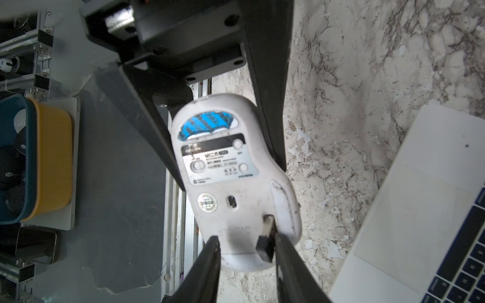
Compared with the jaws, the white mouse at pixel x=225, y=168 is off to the left.
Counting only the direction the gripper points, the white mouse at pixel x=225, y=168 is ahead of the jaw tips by 16 mm.
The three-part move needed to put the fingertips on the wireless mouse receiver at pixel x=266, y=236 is 11 mm right, 15 mm up and 5 mm back.
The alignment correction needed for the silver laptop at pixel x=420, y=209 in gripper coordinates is 235 mm right and 80 mm down.
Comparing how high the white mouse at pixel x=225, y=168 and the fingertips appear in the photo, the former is higher.
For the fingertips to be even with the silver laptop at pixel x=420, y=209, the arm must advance 109 mm.
